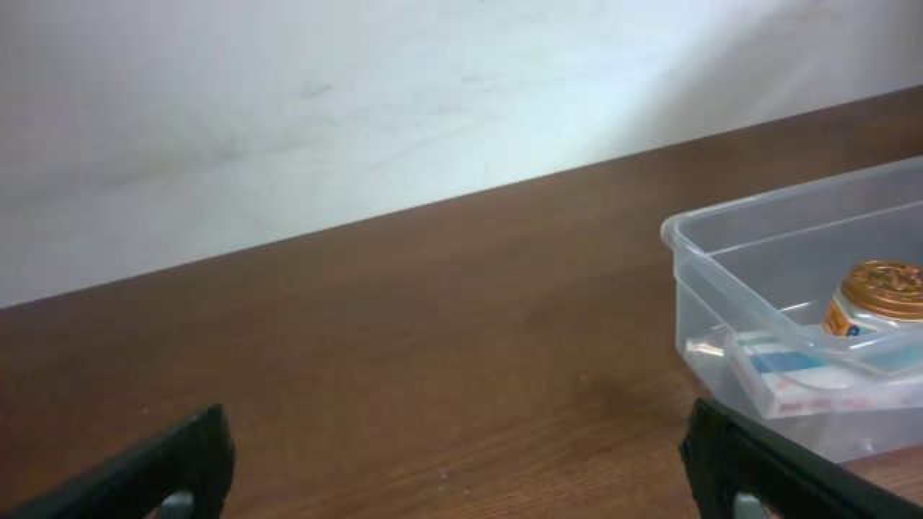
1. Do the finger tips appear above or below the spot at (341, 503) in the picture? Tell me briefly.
In the picture, the finger tips are above the spot at (341, 503).
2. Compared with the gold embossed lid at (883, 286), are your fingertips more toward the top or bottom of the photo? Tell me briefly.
The fingertips are closer to the bottom edge than the gold embossed lid at (883, 286).
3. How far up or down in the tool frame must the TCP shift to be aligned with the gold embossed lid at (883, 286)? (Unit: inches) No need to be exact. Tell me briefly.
Shift 2 inches down.
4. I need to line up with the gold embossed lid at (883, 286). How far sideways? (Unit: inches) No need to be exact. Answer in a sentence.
Centering the tool tip on the gold embossed lid at (883, 286) calls for a sideways translation of 9 inches right.
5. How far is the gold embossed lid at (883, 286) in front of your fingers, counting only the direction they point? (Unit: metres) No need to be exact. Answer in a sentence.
Projected onto the approach axis, the distance from the fingertips to the gold embossed lid at (883, 286) comes to 0.14 metres.
